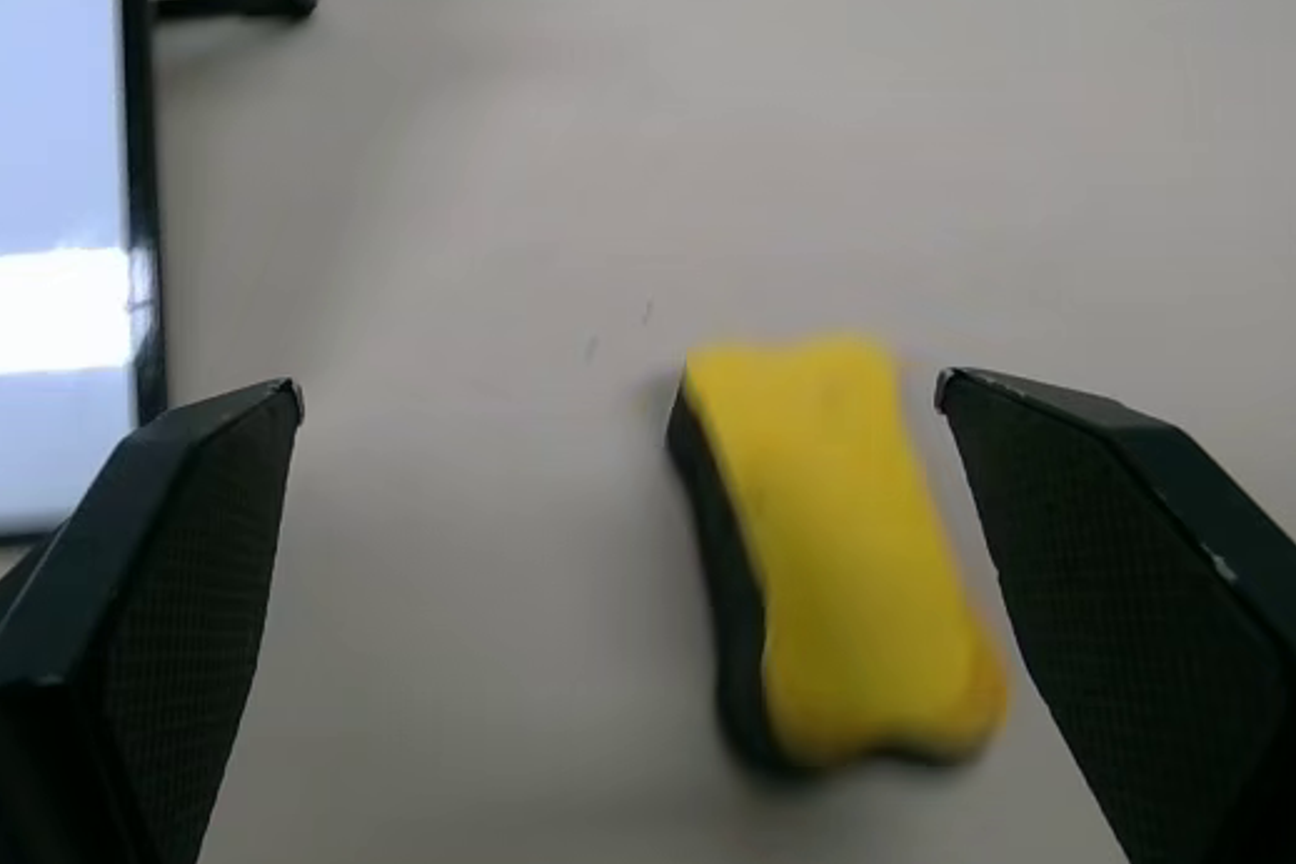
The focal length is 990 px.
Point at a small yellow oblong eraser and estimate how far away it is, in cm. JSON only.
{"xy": [832, 538], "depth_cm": 15.4}
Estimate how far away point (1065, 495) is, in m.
0.080
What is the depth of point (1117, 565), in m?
0.073
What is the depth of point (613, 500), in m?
0.180
